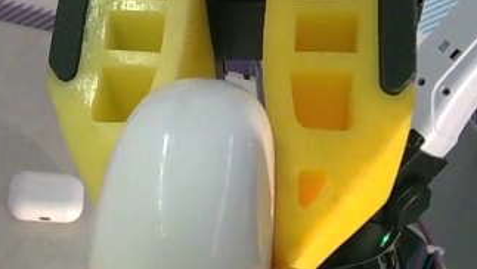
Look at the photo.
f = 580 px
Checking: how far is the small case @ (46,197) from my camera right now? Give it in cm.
46.2 centimetres
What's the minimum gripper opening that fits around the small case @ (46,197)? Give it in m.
0.039 metres
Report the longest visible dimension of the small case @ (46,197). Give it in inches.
2.3 inches
